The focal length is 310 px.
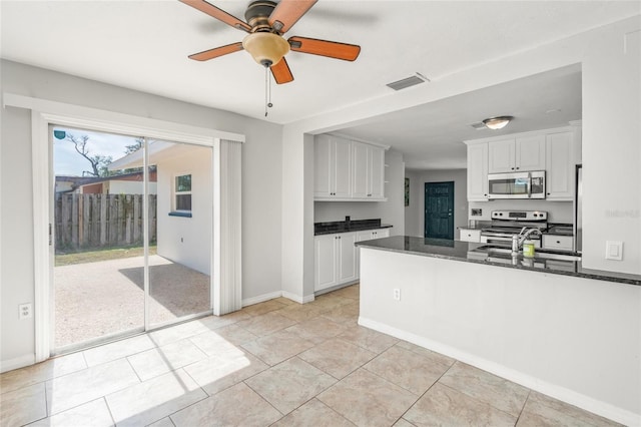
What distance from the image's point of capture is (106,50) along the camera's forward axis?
2.27 meters

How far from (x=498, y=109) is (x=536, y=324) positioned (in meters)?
2.33

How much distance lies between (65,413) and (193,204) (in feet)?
7.27

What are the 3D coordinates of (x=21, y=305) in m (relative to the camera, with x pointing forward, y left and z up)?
(2.52, 2.45, -0.75)

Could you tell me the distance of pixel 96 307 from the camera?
303 cm

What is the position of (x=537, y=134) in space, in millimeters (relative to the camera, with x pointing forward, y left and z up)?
(4512, -3182, 1154)

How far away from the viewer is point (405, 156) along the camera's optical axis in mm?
6797

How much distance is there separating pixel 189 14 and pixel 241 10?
1.07 feet

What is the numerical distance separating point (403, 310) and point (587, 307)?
4.75 ft

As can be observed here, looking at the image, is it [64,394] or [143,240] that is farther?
[143,240]

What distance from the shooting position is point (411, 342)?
3.00m

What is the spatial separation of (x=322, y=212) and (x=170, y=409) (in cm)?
341

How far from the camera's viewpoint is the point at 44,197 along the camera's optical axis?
259 cm

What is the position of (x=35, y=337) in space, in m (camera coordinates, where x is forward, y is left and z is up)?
(2.57, 2.39, -1.04)

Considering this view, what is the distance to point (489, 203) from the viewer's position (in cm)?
540

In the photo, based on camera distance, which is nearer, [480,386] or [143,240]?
[480,386]

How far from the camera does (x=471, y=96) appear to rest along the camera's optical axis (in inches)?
104

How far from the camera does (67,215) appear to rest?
2811 mm

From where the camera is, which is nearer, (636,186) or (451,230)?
(636,186)

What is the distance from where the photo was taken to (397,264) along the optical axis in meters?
3.13

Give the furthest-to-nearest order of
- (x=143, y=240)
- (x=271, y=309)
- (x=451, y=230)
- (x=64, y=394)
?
(x=451, y=230)
(x=271, y=309)
(x=143, y=240)
(x=64, y=394)

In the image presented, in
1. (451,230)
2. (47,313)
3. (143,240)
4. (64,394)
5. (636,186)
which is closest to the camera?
(636,186)

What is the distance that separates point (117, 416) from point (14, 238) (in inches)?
66.3
